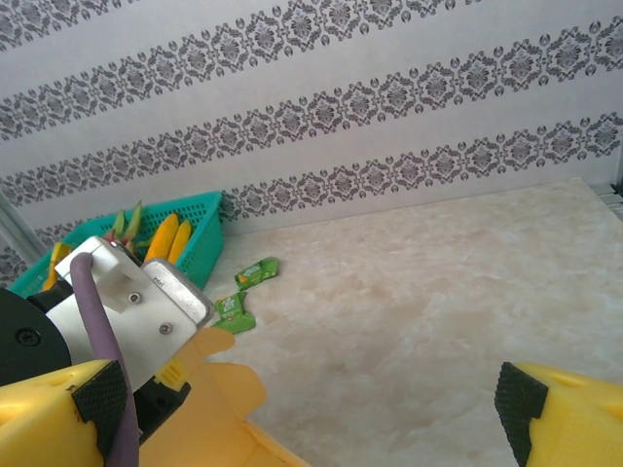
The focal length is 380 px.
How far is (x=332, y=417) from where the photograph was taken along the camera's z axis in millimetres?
407

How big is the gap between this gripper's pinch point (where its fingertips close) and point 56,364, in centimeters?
7.5

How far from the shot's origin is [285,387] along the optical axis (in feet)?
1.497

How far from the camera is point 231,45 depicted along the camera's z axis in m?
0.595

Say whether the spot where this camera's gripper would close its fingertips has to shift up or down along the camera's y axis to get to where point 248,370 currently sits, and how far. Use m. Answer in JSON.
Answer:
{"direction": "down", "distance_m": 0.084}

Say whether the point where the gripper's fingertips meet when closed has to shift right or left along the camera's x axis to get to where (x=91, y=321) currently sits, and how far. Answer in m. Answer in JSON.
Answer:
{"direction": "left", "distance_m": 0.074}

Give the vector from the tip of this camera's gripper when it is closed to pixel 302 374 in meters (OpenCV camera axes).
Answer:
(-0.012, 0.131, 0.372)

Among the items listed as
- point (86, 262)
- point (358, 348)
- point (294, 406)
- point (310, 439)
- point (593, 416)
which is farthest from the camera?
point (358, 348)

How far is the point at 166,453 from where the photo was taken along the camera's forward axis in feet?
0.991

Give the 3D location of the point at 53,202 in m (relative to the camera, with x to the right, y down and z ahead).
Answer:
(-0.562, -0.076, 0.824)

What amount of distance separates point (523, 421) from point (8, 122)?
3.076ft

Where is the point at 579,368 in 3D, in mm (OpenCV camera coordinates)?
(265, 129, 375)

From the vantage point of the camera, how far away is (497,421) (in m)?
0.356

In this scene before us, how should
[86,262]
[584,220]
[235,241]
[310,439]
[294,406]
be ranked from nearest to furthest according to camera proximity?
1. [86,262]
2. [310,439]
3. [294,406]
4. [584,220]
5. [235,241]

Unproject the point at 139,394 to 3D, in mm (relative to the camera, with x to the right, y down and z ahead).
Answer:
(-92, 84, 204)

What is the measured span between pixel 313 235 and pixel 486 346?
370mm

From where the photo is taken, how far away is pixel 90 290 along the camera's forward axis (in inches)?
5.33

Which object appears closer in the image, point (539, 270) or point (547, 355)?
point (547, 355)

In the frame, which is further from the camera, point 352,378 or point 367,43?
point 367,43

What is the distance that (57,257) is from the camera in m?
0.698

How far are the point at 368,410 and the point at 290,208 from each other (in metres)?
0.431

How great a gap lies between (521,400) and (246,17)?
2.047ft

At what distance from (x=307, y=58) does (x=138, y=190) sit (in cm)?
43.0

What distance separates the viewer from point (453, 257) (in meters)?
0.560

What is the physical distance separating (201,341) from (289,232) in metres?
0.446

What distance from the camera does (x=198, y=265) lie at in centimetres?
64.3
